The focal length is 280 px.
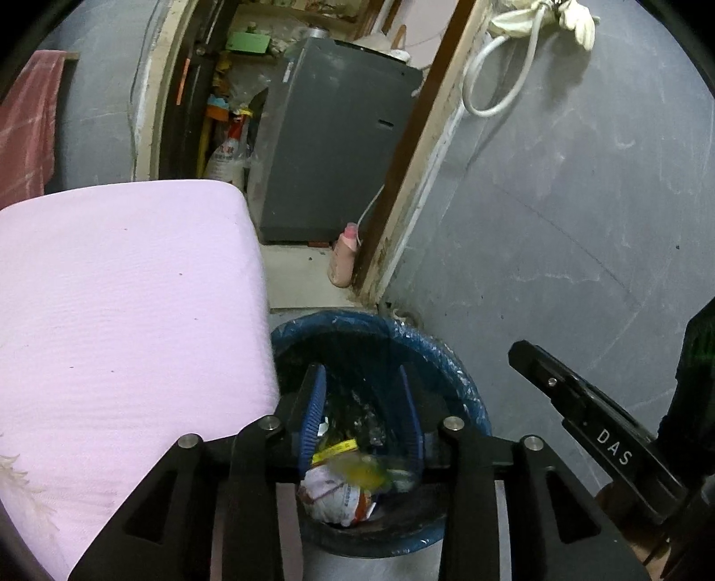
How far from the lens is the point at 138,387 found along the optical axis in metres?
0.082

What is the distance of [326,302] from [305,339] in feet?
2.084

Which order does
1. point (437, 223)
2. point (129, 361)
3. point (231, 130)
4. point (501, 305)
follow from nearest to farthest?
point (129, 361), point (501, 305), point (437, 223), point (231, 130)

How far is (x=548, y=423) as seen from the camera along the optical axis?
0.467 m

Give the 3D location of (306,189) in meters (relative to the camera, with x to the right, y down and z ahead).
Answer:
(-0.199, -0.423, 0.962)

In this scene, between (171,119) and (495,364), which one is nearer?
(495,364)

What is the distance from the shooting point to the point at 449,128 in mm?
595

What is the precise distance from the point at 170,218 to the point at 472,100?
2.450 ft

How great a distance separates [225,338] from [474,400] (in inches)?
10.88

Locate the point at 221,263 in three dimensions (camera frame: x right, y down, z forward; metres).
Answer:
(-0.088, -0.024, 0.159)

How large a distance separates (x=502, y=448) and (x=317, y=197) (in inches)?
41.72

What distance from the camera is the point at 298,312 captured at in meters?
0.857

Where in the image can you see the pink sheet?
(125,304)

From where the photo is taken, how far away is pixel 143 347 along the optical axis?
0.314 ft

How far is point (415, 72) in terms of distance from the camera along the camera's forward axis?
76.4 centimetres

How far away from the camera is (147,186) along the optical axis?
0.723ft

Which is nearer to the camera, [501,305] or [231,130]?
[501,305]

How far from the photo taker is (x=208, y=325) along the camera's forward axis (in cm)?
12.0
